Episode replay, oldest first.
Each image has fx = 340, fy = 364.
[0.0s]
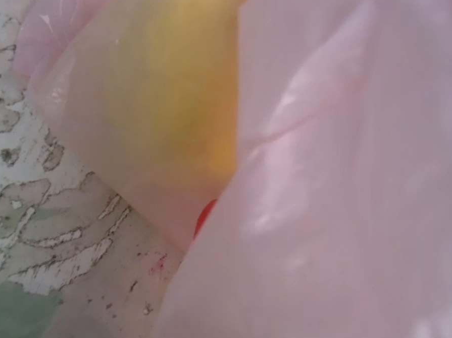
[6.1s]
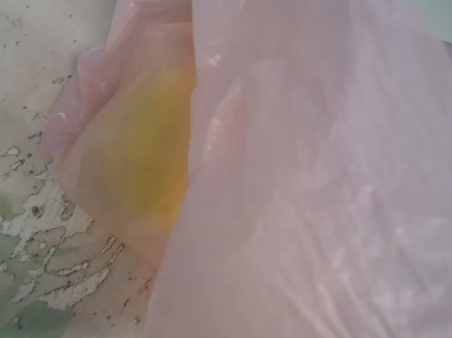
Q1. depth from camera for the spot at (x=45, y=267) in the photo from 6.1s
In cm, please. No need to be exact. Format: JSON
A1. {"result_cm": 15}

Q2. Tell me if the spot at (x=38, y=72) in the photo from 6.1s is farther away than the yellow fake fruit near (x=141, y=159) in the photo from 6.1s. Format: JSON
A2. {"result": true}

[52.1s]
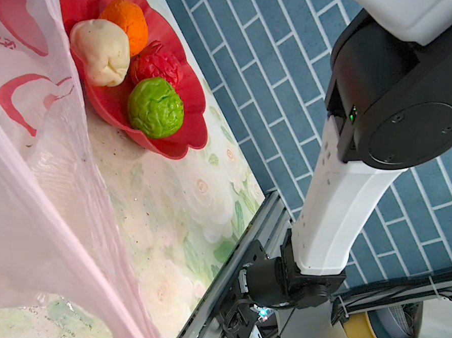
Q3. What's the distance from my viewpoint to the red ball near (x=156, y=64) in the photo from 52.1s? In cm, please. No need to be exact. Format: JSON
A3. {"result_cm": 46}

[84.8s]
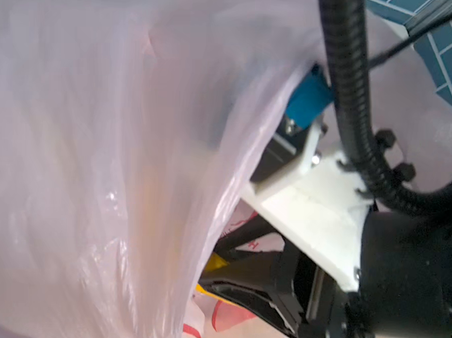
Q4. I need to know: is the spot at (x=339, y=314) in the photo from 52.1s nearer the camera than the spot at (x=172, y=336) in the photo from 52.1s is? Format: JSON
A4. {"result": false}

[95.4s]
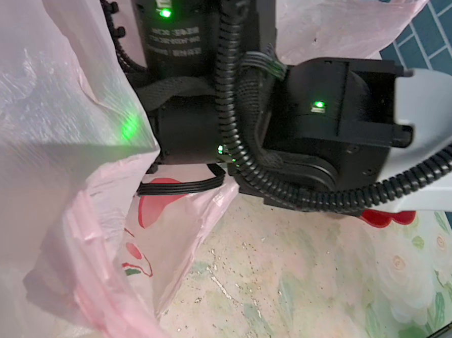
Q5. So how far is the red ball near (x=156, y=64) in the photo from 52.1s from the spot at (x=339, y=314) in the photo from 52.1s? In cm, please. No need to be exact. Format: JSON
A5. {"result_cm": 68}

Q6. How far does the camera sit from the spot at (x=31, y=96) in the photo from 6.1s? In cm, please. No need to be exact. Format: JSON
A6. {"result_cm": 17}

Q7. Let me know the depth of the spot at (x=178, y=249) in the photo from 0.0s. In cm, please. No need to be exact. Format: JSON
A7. {"result_cm": 14}

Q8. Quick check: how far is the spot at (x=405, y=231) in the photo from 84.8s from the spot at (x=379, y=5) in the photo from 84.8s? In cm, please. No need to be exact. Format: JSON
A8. {"result_cm": 74}

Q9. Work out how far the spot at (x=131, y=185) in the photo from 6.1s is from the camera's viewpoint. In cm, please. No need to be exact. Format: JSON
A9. {"result_cm": 15}

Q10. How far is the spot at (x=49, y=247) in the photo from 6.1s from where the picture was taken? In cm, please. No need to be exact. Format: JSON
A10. {"result_cm": 15}

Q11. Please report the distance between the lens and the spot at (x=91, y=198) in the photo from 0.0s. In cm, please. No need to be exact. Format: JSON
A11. {"result_cm": 12}

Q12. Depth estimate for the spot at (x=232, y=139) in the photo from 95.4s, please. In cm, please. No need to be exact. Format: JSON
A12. {"result_cm": 17}

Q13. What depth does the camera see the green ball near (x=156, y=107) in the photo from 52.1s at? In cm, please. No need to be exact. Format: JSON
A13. {"result_cm": 42}

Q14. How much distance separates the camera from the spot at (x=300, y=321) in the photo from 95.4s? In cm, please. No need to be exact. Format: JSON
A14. {"result_cm": 41}

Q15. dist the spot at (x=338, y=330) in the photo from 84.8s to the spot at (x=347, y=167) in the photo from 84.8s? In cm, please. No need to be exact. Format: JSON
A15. {"result_cm": 7}

